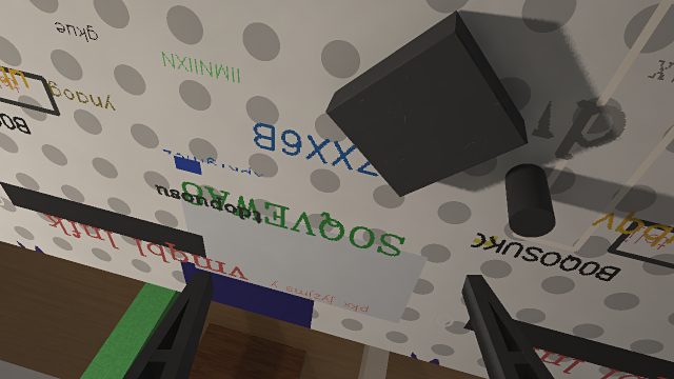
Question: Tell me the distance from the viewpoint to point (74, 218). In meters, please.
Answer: Looks like 0.336 m.

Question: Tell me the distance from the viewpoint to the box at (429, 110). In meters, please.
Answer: Looks like 0.173 m.

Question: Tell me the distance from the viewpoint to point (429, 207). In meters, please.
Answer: Looks like 0.237 m.

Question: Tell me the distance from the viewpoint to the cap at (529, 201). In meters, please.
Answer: Looks like 0.183 m.

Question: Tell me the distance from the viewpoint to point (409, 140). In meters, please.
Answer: Looks like 0.186 m.

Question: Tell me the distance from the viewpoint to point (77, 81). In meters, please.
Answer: Looks like 0.236 m.

